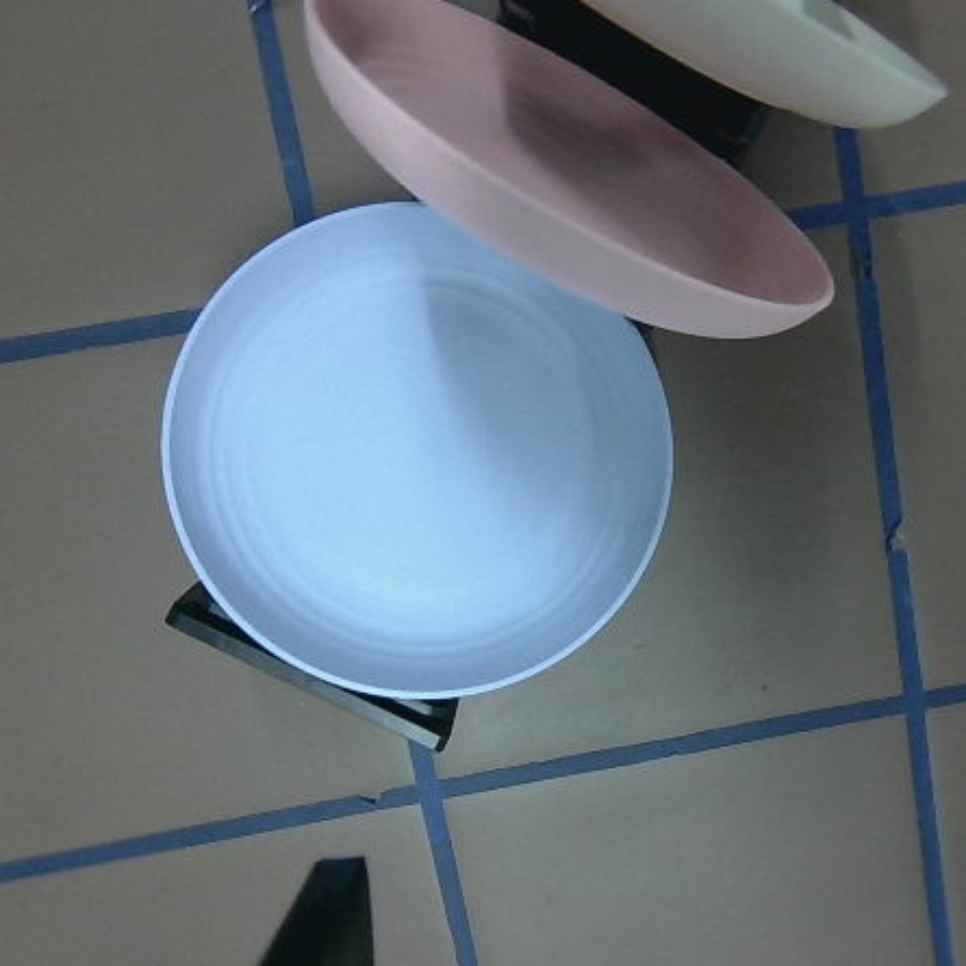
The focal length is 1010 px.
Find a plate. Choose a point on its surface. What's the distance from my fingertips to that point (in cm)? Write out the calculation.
Where the fingertips would meet: pixel (670, 879), depth ~ 16.0 cm
Plate: pixel (420, 439), depth ~ 43.7 cm
Forward = object depth - fingertip depth = 43.7 - 16.0 = 27.7 cm
Right of the fingertips ~ -8.7 cm
Down from the fingertips ~ -9.2 cm
Total distance = sqrt(forward**2 + right**2 + down**2) = sqrt(27.7**2 + (-8.7)**2 + (-9.2)**2) = 30.5 cm
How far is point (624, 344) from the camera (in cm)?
42.1
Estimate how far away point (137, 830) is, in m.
0.483
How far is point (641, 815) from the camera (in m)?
0.501
